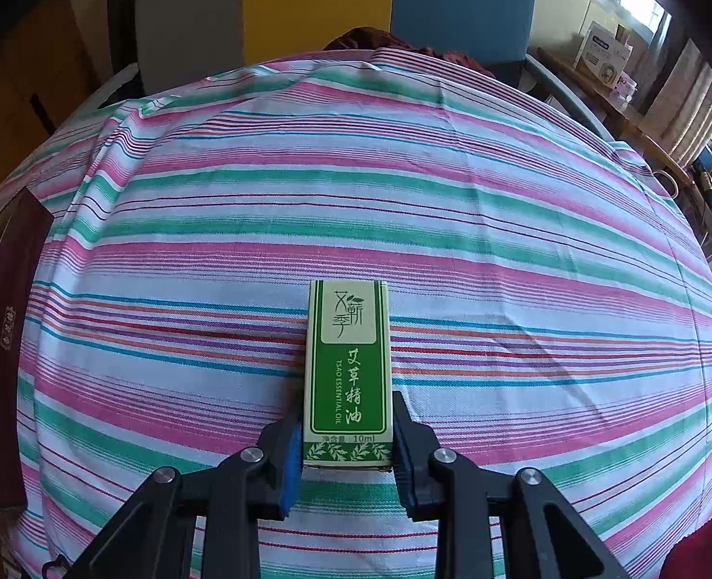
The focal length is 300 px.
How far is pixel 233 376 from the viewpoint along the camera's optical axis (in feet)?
0.400

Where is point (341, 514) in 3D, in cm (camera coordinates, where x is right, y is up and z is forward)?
(-0.5, -9.3, 9.7)

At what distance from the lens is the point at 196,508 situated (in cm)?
5.5

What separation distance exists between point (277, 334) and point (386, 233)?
0.082 meters

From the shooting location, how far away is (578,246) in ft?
0.595

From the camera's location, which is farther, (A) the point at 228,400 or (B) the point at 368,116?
(B) the point at 368,116

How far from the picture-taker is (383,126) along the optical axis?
8.55 inches

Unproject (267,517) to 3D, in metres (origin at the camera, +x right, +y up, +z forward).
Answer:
(-0.024, -0.060, 0.058)

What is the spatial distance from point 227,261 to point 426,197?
12.8 cm

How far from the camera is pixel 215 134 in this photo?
204mm

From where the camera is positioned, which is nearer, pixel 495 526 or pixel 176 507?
pixel 176 507

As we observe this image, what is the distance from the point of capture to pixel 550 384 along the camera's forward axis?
131 mm

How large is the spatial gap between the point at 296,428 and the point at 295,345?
0.048m

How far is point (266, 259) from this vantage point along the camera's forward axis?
15.2 centimetres

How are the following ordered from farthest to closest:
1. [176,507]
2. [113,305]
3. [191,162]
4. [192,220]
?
[191,162] > [192,220] > [113,305] > [176,507]

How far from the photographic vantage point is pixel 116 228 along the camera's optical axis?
15.8 centimetres

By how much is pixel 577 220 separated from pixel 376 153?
177 mm

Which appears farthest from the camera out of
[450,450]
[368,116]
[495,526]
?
[368,116]

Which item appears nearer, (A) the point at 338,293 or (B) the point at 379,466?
(B) the point at 379,466

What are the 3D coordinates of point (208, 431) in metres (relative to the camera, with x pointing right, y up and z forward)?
(-0.066, -0.062, 0.108)

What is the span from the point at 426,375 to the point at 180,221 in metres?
0.170

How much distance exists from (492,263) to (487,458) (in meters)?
0.109

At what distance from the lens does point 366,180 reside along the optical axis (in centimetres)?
18.5
